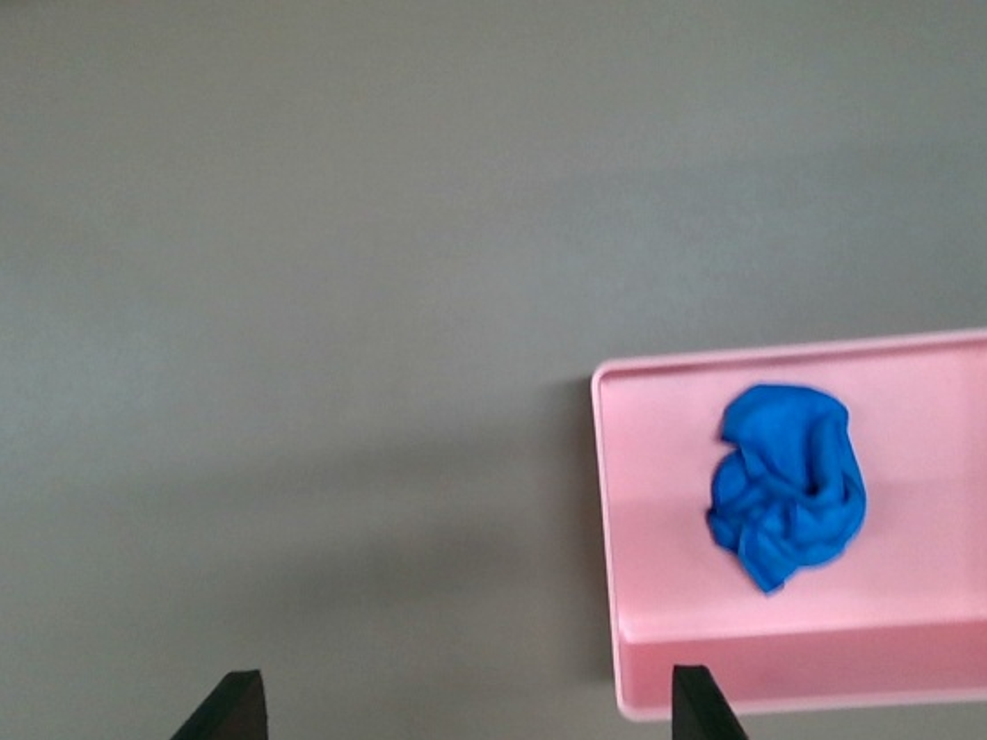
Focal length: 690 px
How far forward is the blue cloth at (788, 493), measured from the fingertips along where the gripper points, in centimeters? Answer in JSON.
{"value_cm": 32.7}

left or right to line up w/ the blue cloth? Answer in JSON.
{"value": "right"}

